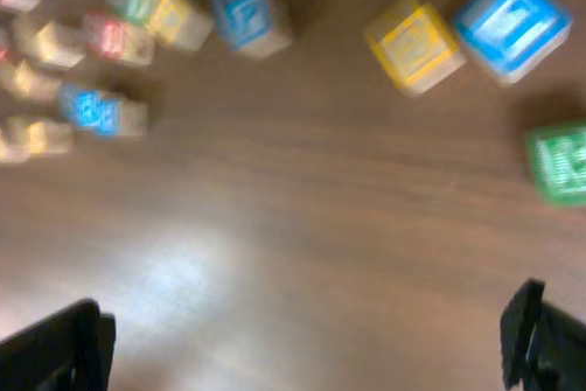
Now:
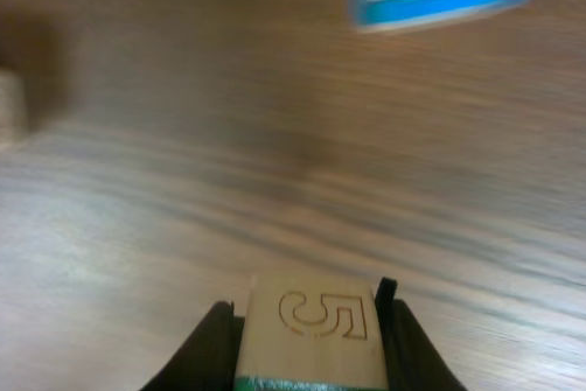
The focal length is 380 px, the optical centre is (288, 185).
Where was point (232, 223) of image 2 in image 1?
[222, 155]
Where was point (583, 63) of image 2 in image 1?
[338, 53]
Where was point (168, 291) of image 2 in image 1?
[198, 199]
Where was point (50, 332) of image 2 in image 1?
[149, 236]
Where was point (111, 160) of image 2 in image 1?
[178, 135]
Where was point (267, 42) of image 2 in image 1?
[231, 71]
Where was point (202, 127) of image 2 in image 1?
[210, 112]
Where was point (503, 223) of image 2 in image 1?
[326, 131]
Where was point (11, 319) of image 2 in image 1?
[134, 231]
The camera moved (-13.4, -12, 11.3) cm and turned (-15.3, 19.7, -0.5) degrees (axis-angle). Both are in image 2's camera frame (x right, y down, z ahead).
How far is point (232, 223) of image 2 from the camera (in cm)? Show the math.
Same point in image 1: (222, 155)
Lens distortion: small
With the camera's turn undone = (222, 155) rotated by (15.3, -19.7, 0.5) degrees = (63, 34)
Shift in y = 34 - 223 = -189 px
Pixels from centre = 34 - 185 = -151 px
Depth = (focal length · move down - pixels from centre · move ahead) / shift = (380 · (-12) - (-151) · 11.3) / (-189) = (-4560 - (-1706.3)) / (-189) = -2853.7 / (-189) = 15.1 cm
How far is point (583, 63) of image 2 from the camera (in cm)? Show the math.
Same point in image 1: (338, 53)
Lens distortion: small
With the camera's turn undone = (338, 53) rotated by (15.3, -19.7, 0.5) degrees = (204, -80)
Shift in x = 204 - 583 = -379 px
Pixels from centre = 204 - 288 = -84 px
Depth = (focal length · move right - pixels from centre · move ahead) / shift = (380 · (-13.4) - (-84) · 11.3) / (-379) = (-5092 - (-949.2)) / (-379) = -4142.8 / (-379) = 10.9 cm
